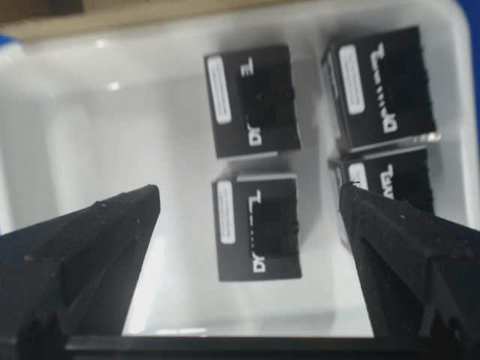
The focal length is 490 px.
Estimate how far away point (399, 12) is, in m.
0.28
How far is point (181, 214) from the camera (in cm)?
33.0
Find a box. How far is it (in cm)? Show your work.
Pixel: (376, 73)
Edge pixels: (368, 36), (388, 143)
Size in the image = √((388 − 368)² + (143 − 36)²) = 109 px
Physical size ≈ 5.8 cm
Distance from the camera = focal length × physical size / size in the image = 490 × 5.8 / 109 = 26.1 cm
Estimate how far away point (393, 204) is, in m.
0.13
